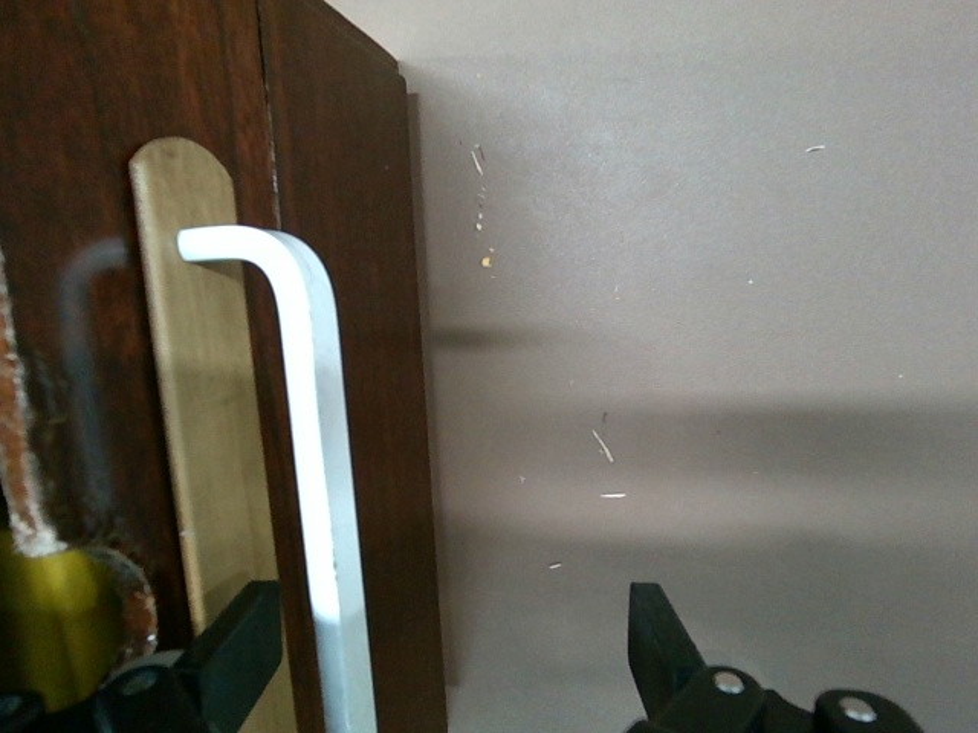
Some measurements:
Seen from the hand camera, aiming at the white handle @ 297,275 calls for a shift up.
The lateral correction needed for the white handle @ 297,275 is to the left.
